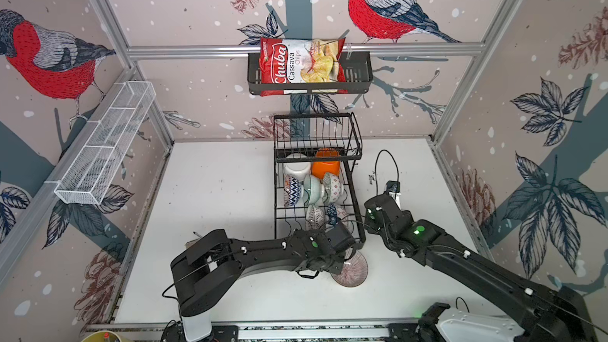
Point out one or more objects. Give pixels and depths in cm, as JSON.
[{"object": "orange plastic bowl", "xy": [318, 169], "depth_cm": 103.6}, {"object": "white ceramic bowl", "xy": [298, 165], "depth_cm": 104.0}, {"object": "white wire mesh basket", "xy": [89, 176], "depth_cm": 71.7}, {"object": "red cassava chips bag", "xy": [282, 61], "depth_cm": 89.6}]
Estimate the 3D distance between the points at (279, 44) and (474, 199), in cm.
88.3
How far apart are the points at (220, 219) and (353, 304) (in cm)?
51.1
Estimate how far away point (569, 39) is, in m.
0.663
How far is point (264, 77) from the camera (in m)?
0.914
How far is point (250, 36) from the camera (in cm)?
94.3
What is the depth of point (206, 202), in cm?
104.0
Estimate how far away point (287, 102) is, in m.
1.149
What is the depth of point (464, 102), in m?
1.093
